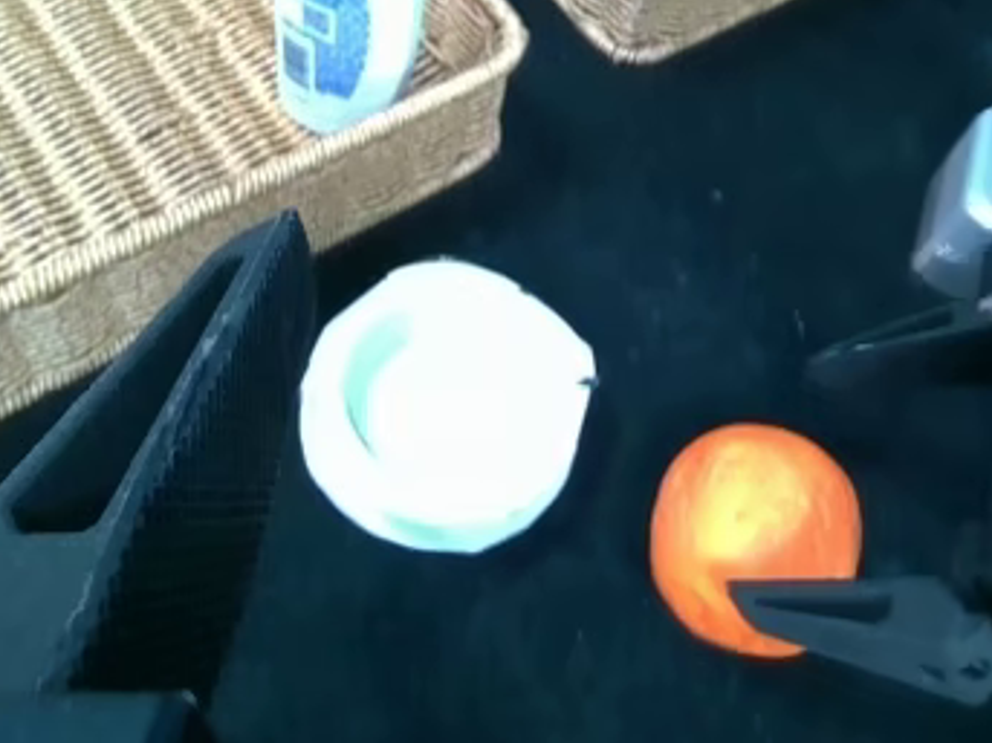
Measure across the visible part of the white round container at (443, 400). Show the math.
Actual size ≈ 10.4 cm
Opposite edges: (396, 544), (488, 270)
Size in pixels = √((488 − 396)² + (544 − 270)²) = 289 px
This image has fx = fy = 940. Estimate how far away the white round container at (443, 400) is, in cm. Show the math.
Distance from the camera = focal length × actual size ÷ size in pixels = 940 × 10.4 ÷ 289 = 33.8 cm
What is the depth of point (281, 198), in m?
0.338
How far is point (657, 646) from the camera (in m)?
0.331
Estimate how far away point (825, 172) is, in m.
0.468
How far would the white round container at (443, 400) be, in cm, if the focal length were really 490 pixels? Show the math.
Distance from the camera = focal length × actual size ÷ size in pixels = 490 × 10.4 ÷ 289 = 17.6 cm
